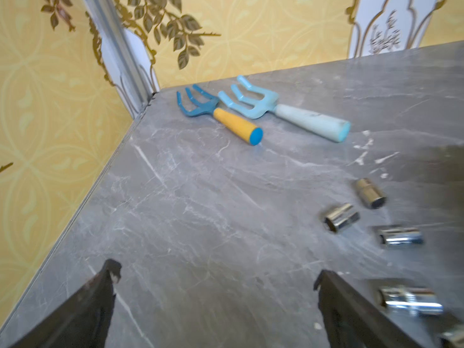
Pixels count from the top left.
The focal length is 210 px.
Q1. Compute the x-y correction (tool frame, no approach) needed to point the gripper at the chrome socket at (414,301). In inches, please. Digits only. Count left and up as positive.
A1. -5.2, -2.0

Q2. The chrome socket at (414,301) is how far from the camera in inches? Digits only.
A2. 5.4

